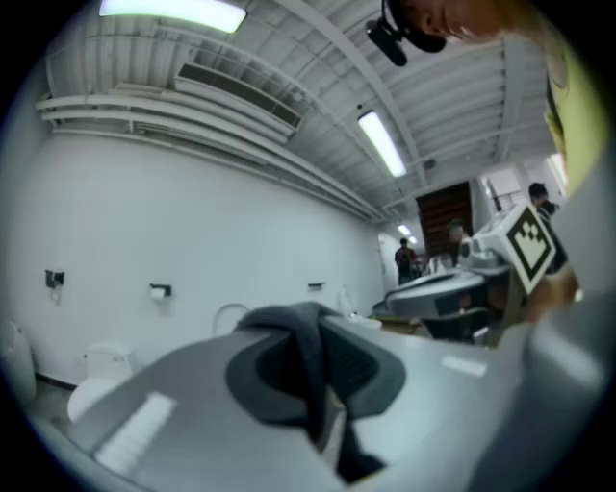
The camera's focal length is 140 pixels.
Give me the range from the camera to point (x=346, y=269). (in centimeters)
About 261.2 cm.
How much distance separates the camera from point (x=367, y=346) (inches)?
About 2.4 in.
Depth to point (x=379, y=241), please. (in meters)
About 4.023 m.
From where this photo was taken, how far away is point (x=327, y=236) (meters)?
About 2.434 m.
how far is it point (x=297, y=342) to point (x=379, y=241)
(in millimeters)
About 4473 mm.
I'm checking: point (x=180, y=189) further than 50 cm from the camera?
Yep.
